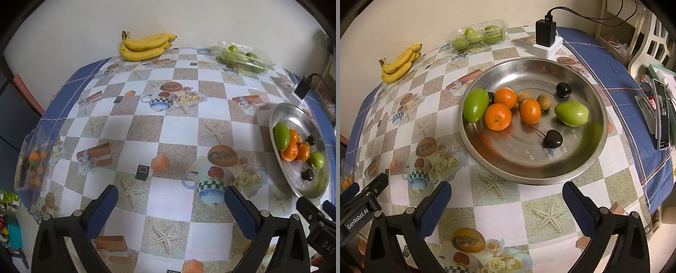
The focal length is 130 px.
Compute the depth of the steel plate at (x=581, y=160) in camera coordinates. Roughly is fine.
approx. 15 cm
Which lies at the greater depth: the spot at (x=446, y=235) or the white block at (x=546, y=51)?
the white block at (x=546, y=51)
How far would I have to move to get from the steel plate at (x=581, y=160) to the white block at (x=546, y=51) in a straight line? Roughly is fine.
approx. 25 cm
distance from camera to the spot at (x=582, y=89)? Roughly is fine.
approx. 20 cm
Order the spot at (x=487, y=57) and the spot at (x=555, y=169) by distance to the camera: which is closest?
the spot at (x=555, y=169)
